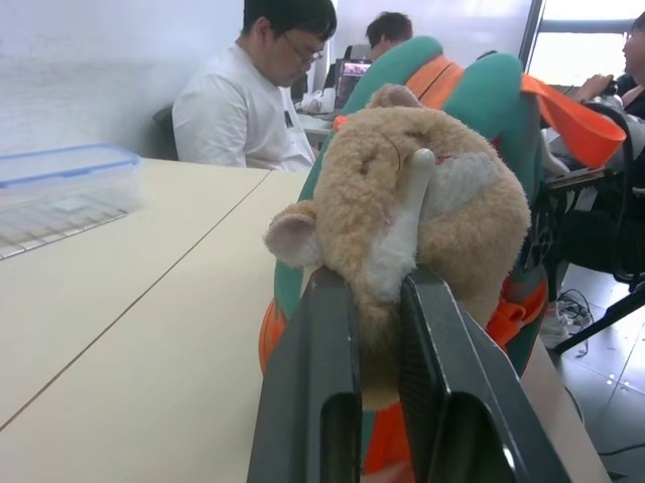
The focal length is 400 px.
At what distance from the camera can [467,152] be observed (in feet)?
0.322

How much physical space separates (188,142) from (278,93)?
273 millimetres

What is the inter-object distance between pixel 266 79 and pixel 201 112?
20.2 centimetres

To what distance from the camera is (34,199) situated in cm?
51.5

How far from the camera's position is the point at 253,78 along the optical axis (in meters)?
0.965

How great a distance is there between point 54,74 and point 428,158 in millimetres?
847

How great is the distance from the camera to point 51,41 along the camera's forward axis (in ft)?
2.276

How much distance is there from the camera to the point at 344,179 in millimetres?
94

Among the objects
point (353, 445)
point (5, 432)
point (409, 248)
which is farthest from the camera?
point (5, 432)

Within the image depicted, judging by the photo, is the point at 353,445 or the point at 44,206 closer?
the point at 353,445

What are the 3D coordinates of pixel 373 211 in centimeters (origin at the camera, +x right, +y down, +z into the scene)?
(1.1, -0.7, 8.9)

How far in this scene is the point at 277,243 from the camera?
0.322ft

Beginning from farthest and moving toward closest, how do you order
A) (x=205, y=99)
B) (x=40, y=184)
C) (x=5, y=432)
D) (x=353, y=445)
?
(x=205, y=99)
(x=40, y=184)
(x=5, y=432)
(x=353, y=445)

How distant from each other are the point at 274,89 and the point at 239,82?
0.364 ft

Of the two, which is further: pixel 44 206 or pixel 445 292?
pixel 44 206

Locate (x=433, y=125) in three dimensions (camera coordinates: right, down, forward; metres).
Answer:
(0.028, -0.030, 0.100)

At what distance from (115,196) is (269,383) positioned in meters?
0.578

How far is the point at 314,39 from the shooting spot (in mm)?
960

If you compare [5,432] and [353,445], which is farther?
[5,432]

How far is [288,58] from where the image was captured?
3.231ft

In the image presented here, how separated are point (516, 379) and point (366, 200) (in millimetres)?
46

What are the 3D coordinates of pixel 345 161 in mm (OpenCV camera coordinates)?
(5, -20, 97)

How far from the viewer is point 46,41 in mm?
684
